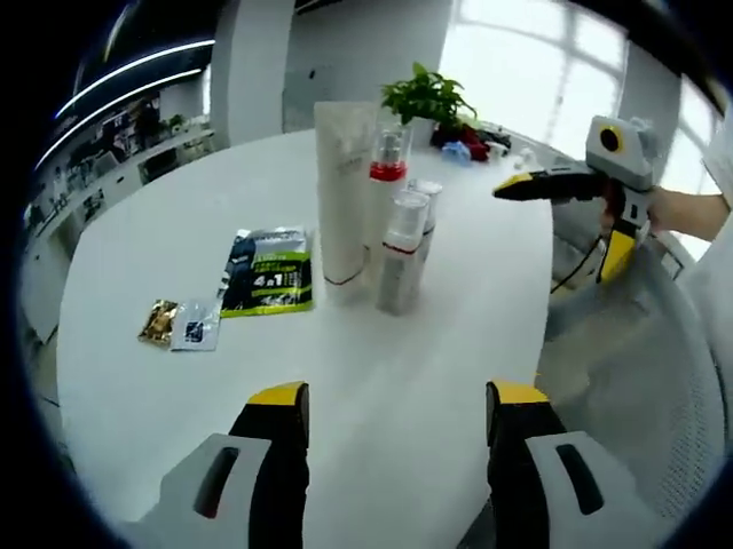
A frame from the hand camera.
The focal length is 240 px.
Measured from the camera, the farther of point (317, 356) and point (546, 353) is point (546, 353).
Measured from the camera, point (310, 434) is 0.151m away.
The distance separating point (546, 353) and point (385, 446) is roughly 0.218m.
